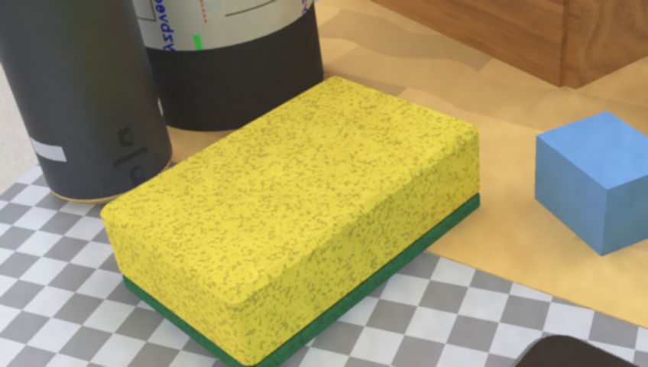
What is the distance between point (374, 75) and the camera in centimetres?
38.9

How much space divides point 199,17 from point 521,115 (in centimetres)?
14.0

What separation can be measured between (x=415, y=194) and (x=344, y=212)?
29 millimetres

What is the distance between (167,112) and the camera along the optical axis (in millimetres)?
367

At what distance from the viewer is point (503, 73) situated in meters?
0.375

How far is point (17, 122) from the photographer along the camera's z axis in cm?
202.9

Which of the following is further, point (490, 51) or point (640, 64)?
point (490, 51)

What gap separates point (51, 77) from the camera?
0.954 ft

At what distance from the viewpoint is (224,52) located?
342 mm

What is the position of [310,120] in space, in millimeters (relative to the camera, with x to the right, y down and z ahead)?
(-5, -23, 293)

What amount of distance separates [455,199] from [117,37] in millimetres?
134

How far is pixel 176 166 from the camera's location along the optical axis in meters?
0.278

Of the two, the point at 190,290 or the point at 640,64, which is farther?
the point at 640,64

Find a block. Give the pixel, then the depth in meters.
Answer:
(595,180), 0.254 meters

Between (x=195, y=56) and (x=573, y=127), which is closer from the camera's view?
(x=573, y=127)

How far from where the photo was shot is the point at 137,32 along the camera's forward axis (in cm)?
30.8

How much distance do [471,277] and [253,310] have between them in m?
0.079

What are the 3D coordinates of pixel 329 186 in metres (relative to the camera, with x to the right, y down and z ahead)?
(0.002, 0.001, 0.257)
